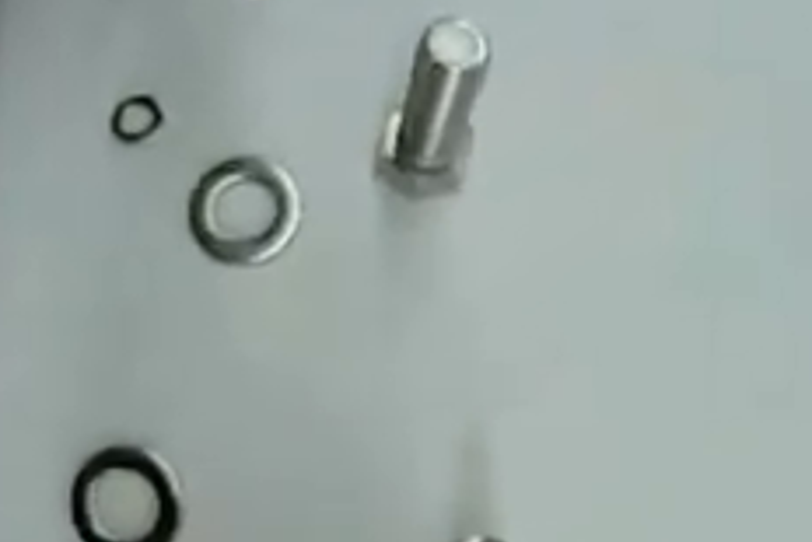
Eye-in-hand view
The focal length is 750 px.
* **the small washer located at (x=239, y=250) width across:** 3.5 centimetres
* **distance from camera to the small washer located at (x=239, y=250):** 22.5 centimetres
